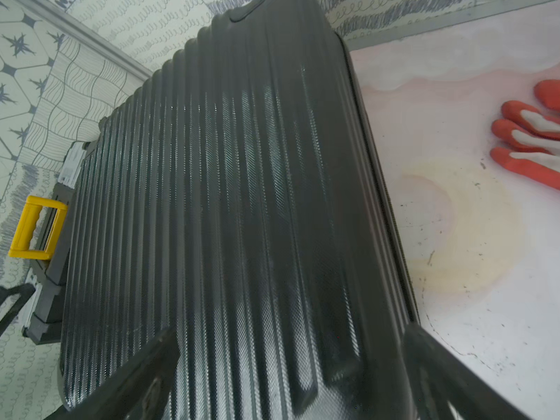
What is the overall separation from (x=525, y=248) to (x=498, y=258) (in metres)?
0.03

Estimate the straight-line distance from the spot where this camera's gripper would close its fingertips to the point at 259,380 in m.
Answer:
0.06

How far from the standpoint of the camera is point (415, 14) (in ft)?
1.14

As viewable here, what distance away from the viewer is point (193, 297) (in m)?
0.17

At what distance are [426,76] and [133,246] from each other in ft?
1.34

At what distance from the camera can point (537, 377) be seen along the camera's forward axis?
0.21m

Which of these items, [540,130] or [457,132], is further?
[457,132]

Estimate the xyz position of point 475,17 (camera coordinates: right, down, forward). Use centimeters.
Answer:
(26.5, -24.4, 30.7)

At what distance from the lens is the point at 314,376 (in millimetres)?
116

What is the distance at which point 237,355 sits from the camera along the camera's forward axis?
14.5cm

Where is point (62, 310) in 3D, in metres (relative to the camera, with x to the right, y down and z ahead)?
(-0.444, 0.191, 0.496)

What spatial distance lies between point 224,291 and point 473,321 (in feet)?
0.87

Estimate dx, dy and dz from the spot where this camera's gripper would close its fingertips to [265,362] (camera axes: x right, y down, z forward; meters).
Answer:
(-0.011, 0.030, 0.037)

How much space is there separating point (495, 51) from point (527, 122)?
10.9 cm

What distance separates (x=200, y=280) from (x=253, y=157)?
0.09 m

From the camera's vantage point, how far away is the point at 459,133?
28.7 centimetres

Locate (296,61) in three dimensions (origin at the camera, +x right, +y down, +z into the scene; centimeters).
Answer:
(1.1, -8.7, 14.7)

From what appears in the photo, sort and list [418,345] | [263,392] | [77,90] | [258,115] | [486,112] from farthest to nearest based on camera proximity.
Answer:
[77,90] → [486,112] → [258,115] → [263,392] → [418,345]

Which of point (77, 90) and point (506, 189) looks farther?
point (77, 90)

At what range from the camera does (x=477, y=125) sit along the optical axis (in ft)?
0.91

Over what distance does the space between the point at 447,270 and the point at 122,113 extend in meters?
0.41

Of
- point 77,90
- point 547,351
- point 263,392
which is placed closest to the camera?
point 263,392

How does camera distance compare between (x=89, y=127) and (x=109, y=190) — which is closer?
(x=109, y=190)

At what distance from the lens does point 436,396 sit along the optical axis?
7.8cm

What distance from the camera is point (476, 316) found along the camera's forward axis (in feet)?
0.81

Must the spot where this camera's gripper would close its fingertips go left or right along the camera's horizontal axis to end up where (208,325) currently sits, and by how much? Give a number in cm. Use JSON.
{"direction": "left", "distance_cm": 5.1}

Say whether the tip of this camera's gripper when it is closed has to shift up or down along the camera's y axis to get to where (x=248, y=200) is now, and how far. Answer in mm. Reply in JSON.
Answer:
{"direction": "up", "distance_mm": 56}
